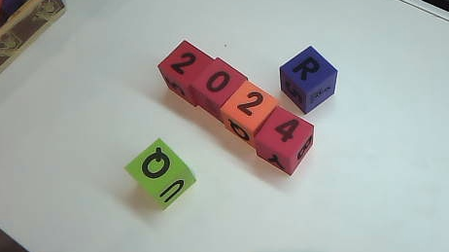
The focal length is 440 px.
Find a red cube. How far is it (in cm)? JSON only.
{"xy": [285, 137], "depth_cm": 49.9}
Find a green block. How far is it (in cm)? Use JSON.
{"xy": [157, 168], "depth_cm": 49.1}
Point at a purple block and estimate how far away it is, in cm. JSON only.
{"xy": [306, 77], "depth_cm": 53.0}
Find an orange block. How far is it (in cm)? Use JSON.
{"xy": [248, 108], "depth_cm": 51.7}
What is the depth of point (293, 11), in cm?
63.6
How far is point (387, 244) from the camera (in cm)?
49.3
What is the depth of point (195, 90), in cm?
54.0
